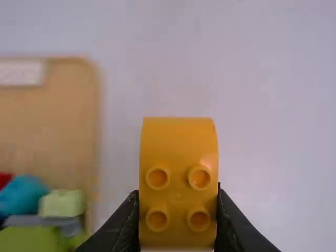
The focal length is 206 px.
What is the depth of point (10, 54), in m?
0.260
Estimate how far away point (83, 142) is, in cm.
24.5
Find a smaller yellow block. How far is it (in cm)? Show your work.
Pixel: (178, 189)
Endpoints: (139, 182), (217, 183)
Size in the image = √((217 - 139)² + (183 - 182)²) = 78 px
True size ≈ 3.1 cm
Depth = focal length × true size / size in the image = 206 × 3.1 / 78 = 8.2 cm
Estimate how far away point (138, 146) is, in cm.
24.8
